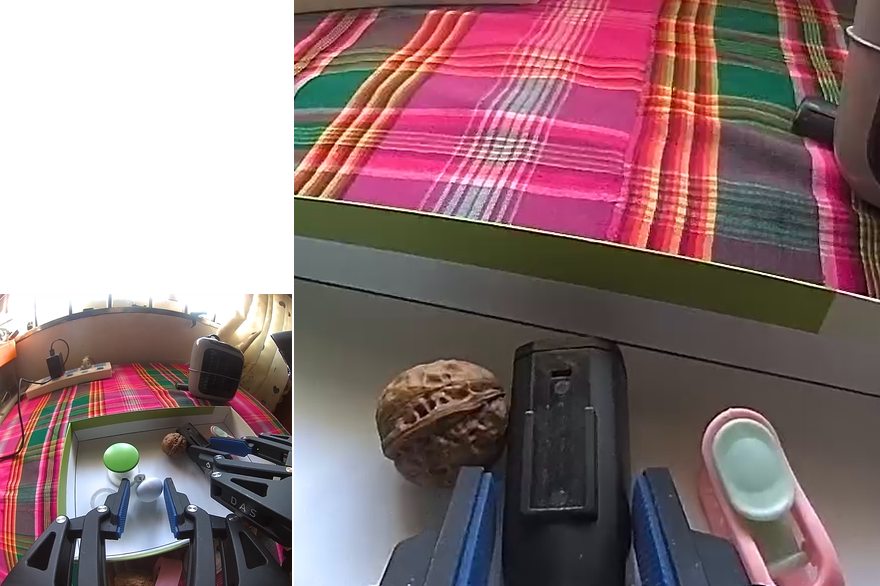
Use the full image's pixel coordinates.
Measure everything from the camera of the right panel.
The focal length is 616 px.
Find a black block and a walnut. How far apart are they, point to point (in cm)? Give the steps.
Black block: at (565, 467), depth ≈ 11.6 cm
Walnut: at (443, 422), depth ≈ 12.6 cm
Difference in the image plane ≈ 2.6 cm
Depth difference = 12.6 - 11.6 = 1.0 cm
Total distance = √(difference in the image plane² + depth difference²) = √(2.6² + 1.0²) = 2.8 cm
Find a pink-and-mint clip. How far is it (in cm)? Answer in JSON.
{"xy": [767, 507], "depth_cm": 11.2}
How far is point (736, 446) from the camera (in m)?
0.12
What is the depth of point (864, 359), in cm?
13.9
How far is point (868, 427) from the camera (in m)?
0.14
